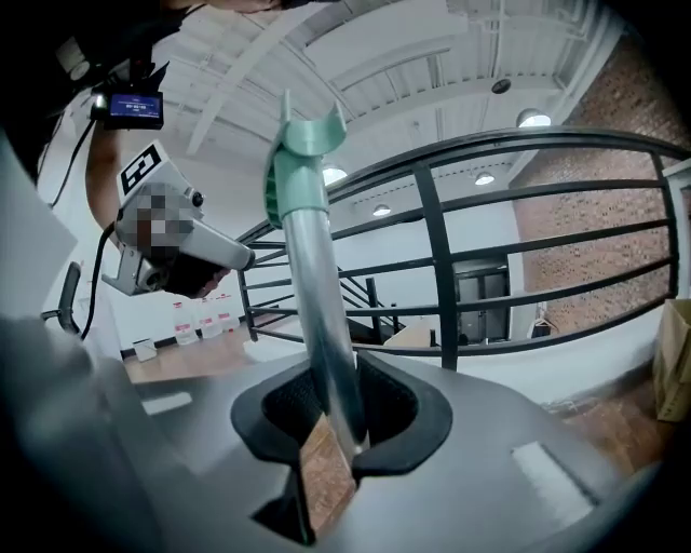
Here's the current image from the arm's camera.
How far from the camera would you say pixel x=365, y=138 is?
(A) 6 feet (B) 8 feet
(B)
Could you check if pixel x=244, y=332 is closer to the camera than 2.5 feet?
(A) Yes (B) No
(B)
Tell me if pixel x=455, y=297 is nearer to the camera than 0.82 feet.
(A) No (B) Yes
(A)
